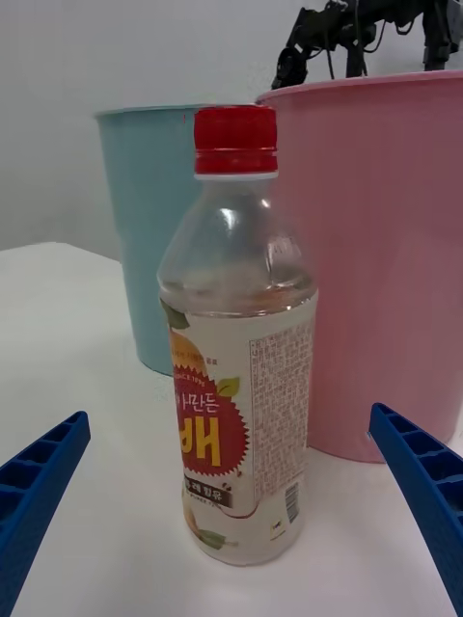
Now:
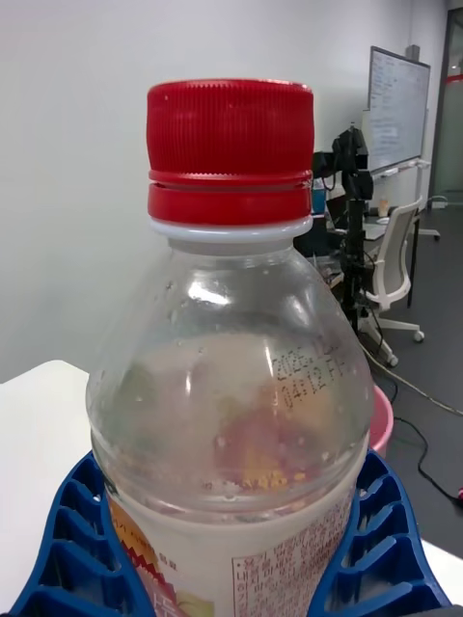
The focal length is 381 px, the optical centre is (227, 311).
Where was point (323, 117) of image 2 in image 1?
hidden
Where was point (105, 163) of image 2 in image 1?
[140, 75]
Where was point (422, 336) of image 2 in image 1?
out of view
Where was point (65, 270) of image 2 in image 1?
[85, 184]
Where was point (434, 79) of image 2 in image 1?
out of view
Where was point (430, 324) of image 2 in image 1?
out of view
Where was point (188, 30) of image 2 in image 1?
out of view
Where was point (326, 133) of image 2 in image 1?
hidden
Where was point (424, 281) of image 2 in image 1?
out of view
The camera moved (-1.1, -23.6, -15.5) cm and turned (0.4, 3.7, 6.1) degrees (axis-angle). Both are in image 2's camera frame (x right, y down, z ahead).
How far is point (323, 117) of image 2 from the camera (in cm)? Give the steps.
Match in image 1: hidden, so can't triangulate
Depth ≈ 290.8 cm
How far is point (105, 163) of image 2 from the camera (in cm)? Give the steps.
Match in image 1: (140, 75)
Lens distortion: too large to triangulate
Depth ≈ 158.2 cm
